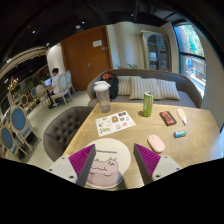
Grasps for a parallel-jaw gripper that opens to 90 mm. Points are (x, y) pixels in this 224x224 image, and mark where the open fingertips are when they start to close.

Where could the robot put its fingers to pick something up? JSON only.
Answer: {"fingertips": [[149, 148], [162, 140]]}

